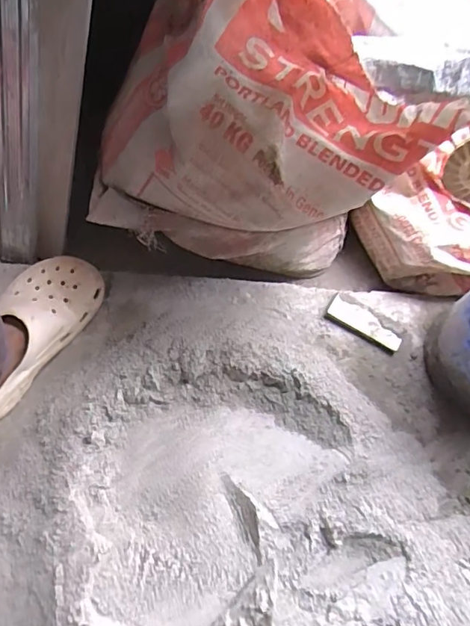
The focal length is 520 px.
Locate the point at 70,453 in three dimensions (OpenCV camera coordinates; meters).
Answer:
(-0.191, 0.162, 0.581)

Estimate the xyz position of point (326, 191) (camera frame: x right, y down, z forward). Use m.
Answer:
(0.086, -0.120, 0.527)

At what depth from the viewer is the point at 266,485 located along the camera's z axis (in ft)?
2.075

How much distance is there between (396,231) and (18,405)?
1.797 ft

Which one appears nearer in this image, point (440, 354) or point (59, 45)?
point (59, 45)

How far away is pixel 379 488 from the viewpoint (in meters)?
0.626

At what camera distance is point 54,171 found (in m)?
0.655

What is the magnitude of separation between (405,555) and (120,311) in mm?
441

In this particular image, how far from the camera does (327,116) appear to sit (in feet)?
1.569

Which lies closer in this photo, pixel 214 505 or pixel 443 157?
pixel 214 505

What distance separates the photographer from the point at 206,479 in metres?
0.618

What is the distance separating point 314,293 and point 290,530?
313 mm

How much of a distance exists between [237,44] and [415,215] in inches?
15.26

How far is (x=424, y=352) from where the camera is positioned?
73.8cm

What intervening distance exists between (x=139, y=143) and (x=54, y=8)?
0.159m

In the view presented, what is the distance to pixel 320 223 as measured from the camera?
2.358ft

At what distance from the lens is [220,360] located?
65.0 cm

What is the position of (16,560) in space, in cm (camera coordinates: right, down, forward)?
(-24.2, 27.3, 55.1)

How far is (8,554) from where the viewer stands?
0.556 meters

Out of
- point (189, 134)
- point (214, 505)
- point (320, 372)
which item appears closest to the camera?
point (189, 134)

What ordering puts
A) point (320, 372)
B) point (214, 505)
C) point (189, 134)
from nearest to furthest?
point (189, 134)
point (214, 505)
point (320, 372)

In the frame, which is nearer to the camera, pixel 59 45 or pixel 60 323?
pixel 59 45

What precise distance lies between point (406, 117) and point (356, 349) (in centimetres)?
34.4
